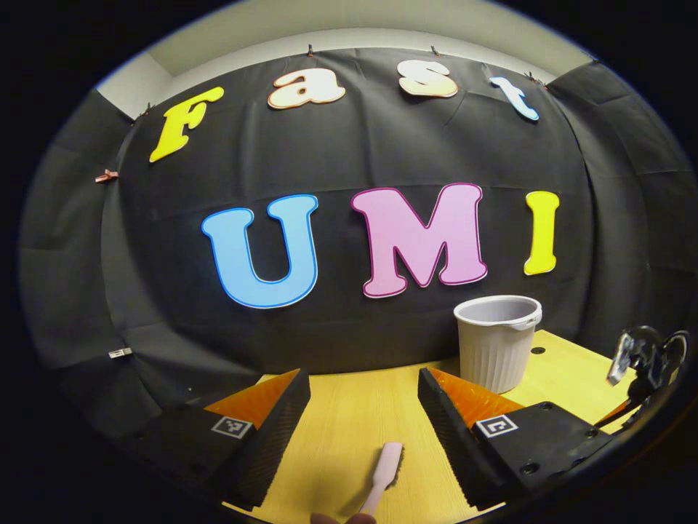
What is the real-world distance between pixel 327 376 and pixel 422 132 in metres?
0.827

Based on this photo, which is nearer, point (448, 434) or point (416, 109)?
point (448, 434)

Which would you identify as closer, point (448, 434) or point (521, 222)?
point (448, 434)

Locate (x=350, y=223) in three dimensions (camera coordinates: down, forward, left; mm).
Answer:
(-97, 513, -4)

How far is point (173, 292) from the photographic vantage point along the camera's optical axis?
21.82 inches

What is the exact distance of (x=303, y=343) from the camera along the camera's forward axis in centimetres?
58.1

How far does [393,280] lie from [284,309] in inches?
11.06

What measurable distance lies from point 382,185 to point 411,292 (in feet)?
0.966

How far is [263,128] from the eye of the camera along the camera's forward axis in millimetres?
477

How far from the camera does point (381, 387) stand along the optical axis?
0.558m

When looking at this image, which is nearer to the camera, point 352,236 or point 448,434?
point 448,434

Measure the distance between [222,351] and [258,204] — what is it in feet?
1.616

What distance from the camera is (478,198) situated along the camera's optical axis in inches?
19.63

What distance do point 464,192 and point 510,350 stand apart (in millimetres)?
431

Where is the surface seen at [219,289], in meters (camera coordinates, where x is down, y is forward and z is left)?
(0.079, 0.538, 0.340)

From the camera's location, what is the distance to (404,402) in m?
0.477

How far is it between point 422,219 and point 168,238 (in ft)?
2.299

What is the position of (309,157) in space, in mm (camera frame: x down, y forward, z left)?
(-277, 488, 94)

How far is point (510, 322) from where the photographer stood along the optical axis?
13.91 inches

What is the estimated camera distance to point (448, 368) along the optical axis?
1.894ft

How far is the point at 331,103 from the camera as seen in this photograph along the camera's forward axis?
462 millimetres
